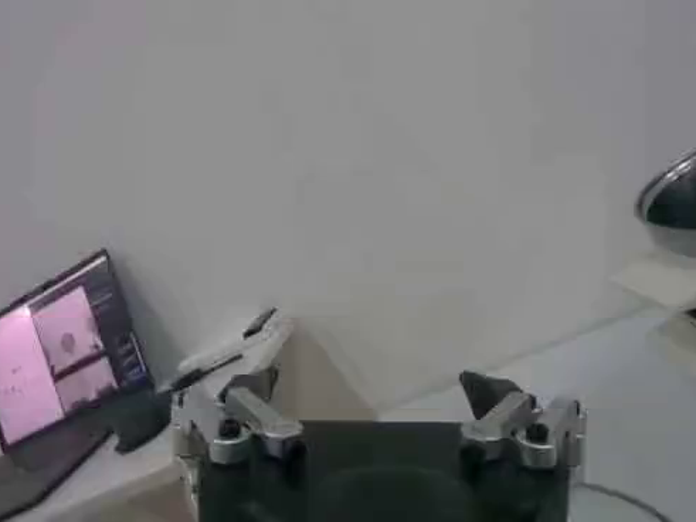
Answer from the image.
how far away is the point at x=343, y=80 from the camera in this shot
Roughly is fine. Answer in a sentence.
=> As far as I can tell, the point at x=343, y=80 is 65 centimetres from the camera.
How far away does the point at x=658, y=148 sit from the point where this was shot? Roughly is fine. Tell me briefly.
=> The point at x=658, y=148 sits 59 centimetres from the camera.
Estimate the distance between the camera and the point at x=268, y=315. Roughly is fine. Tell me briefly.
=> The scene depth at the point at x=268, y=315 is 74 centimetres.
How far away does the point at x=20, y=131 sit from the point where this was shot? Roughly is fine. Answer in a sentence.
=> The image puts the point at x=20, y=131 at a depth of 77 centimetres.
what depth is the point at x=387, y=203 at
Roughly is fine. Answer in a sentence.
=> Seen from the camera, the point at x=387, y=203 lies at a depth of 68 centimetres.
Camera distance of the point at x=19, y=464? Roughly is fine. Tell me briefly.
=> The depth of the point at x=19, y=464 is 71 centimetres.
